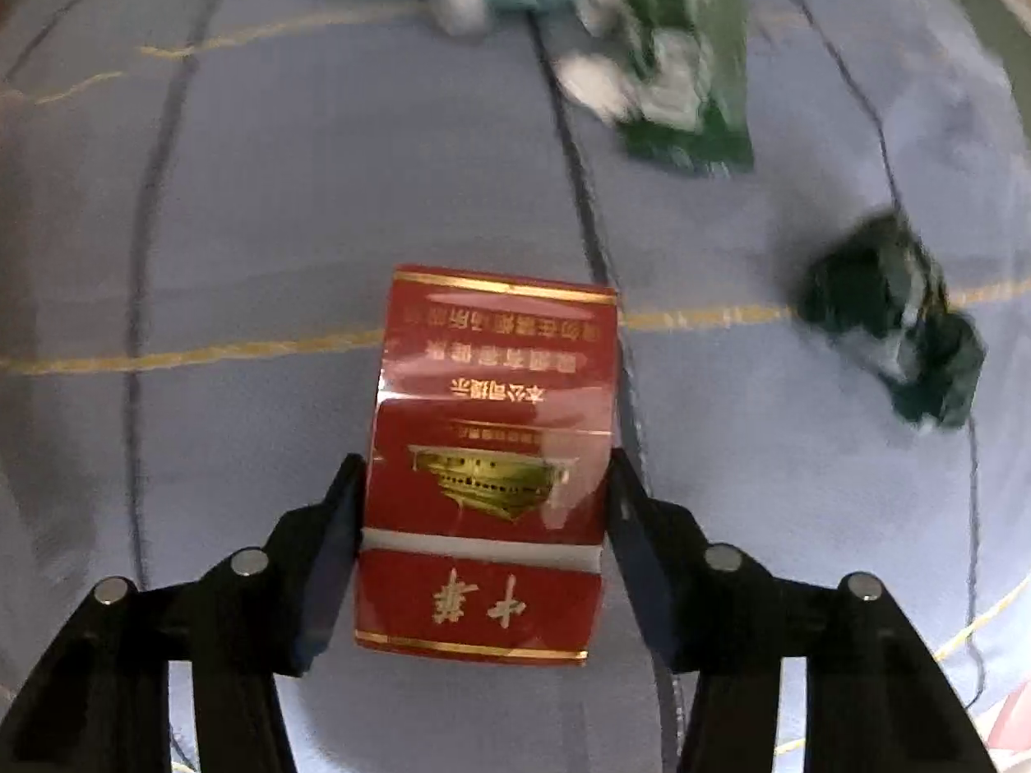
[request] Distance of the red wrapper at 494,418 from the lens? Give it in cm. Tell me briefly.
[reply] The range from the camera to the red wrapper at 494,418 is 10.8 cm.
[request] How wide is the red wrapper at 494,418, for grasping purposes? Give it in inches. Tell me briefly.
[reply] The estimated width of the red wrapper at 494,418 is 2.0 in.
